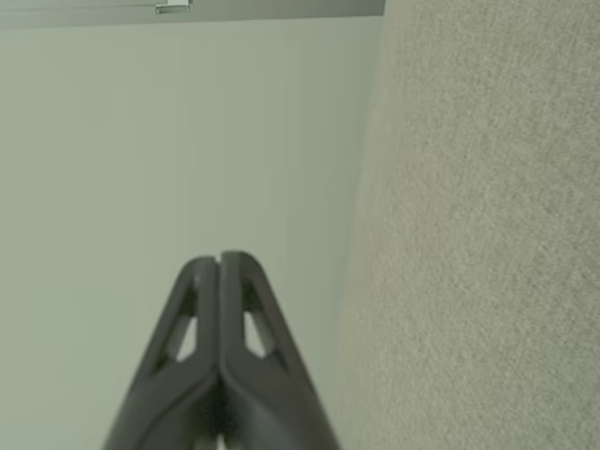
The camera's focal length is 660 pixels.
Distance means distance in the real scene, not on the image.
The distance of pixel (70,422) from pixel (425,419) is about 0.77 meters.
The scene depth at pixel (425,419) is 0.34 meters.
Measured from the camera, pixel (8,192) is 0.75 meters away.
Measured from the camera, the farther of pixel (549,129) and pixel (127,48) is pixel (127,48).
The distance between the lens and pixel (391,87) is 0.39 meters.
The distance from pixel (434,300) to pixel (391,87) is 0.13 meters.
Depth-wise, of pixel (70,422) and pixel (434,300), the nearer is pixel (434,300).
